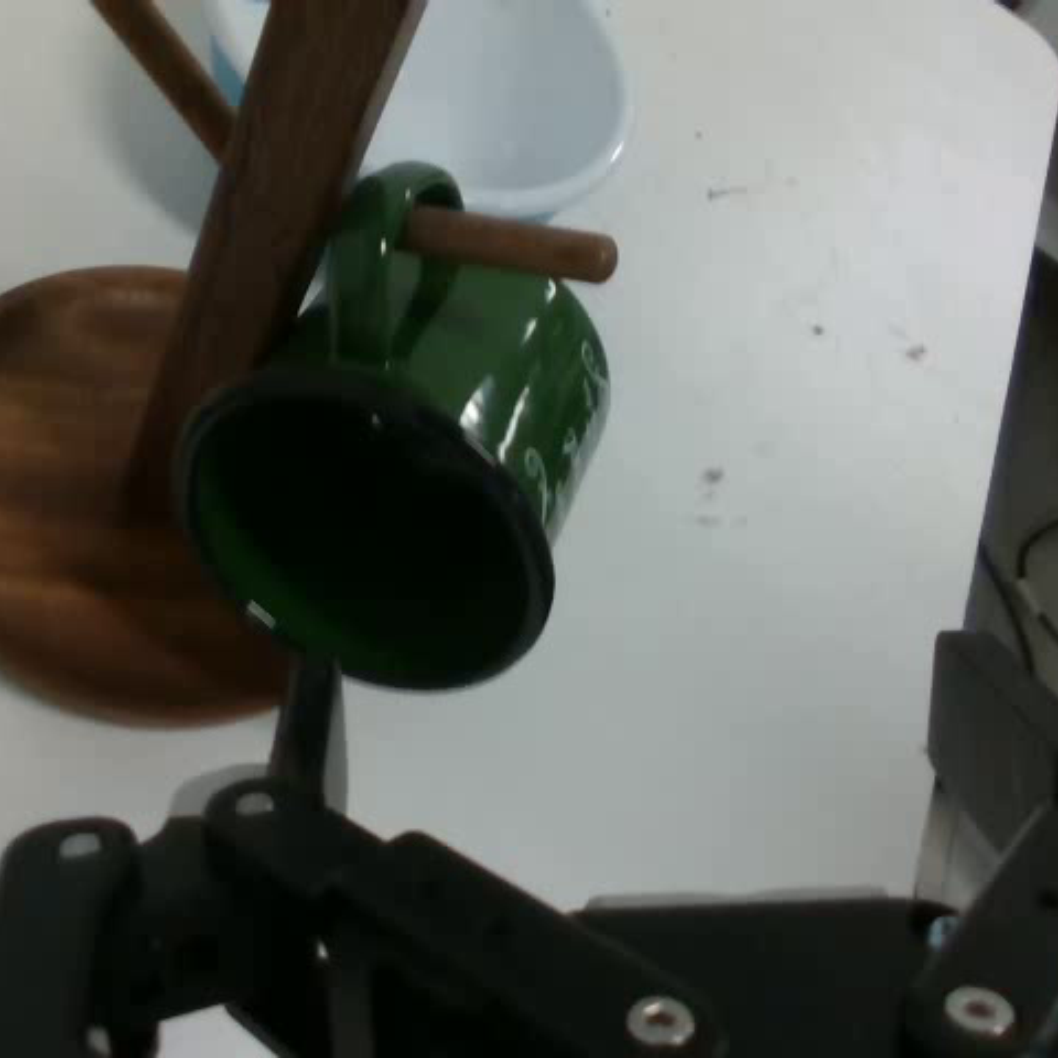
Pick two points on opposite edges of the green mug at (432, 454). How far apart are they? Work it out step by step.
Actual span ≈ 7.3 cm
Opposite edges: (280, 347), (552, 539)
Span in the image = sqrt((552 - 280)^2 + (539 - 347)^2) = 333 px
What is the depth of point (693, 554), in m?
0.456
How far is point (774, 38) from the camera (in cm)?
62.6
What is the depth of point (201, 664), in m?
0.355
